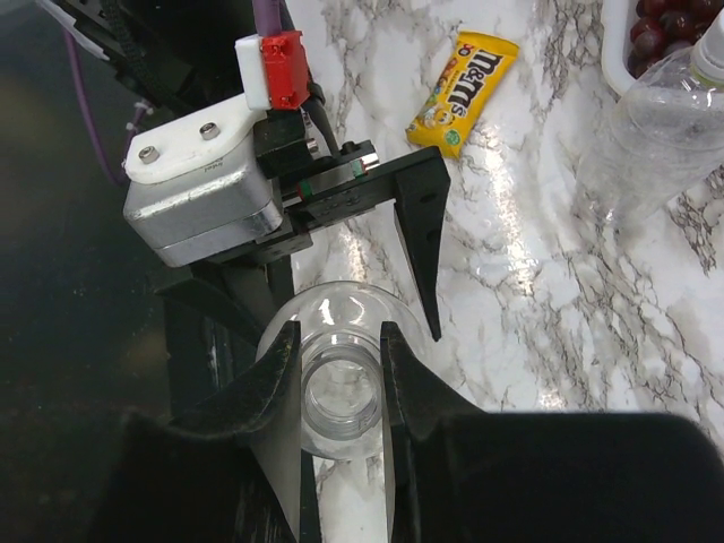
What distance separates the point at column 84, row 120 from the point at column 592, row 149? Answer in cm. 61.6 cm or so.
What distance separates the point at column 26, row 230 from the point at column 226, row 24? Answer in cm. 58.0 cm or so.
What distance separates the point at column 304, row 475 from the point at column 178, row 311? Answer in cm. 22.9 cm or so.
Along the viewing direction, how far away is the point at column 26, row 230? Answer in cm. 58.8 cm.
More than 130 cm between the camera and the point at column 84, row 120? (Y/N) N
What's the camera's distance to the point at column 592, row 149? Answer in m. It's about 0.348 m away.
